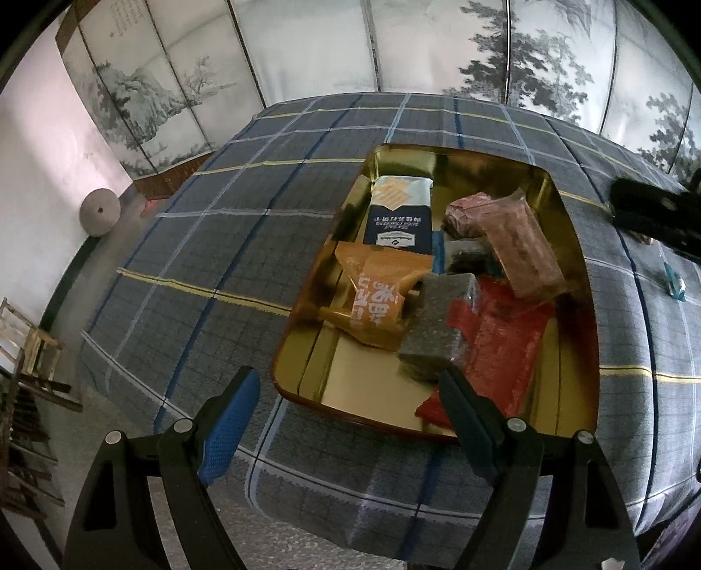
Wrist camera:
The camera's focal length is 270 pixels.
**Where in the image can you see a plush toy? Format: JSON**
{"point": null}

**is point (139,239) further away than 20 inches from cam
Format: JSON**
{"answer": false}

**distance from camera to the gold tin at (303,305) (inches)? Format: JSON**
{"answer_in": 6.1}

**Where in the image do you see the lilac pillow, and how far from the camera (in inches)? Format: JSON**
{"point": null, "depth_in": null}

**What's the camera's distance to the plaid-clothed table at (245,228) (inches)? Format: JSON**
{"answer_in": 10.9}

